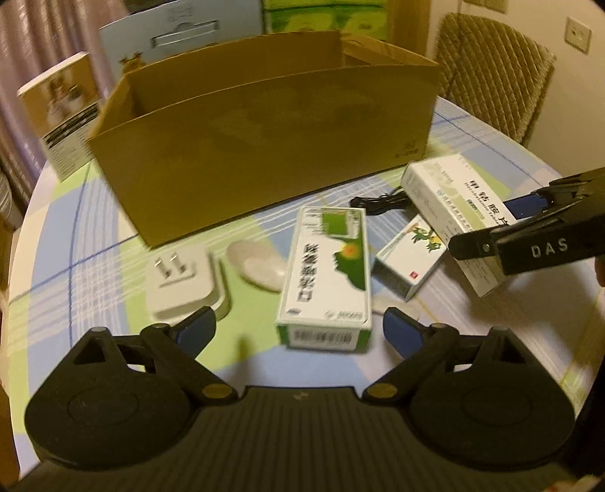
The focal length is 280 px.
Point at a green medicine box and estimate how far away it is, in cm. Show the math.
Pixel: (327, 276)
Edges: (284, 276), (370, 280)
Apparent size = sqrt((370 - 284)^2 + (280 - 276)^2) = 86 px
Physical size: about 5.5 cm
Distance = focal length * physical size / apparent size = 280 * 5.5 / 86 = 17.9 cm
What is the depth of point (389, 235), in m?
0.249
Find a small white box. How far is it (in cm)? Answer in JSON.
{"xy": [410, 263], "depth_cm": 19.5}
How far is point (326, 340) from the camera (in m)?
0.165
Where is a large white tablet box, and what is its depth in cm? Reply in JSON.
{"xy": [454, 201], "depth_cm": 19.8}
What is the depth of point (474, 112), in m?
0.736
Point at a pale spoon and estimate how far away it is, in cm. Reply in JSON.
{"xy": [257, 261], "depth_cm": 22.5}
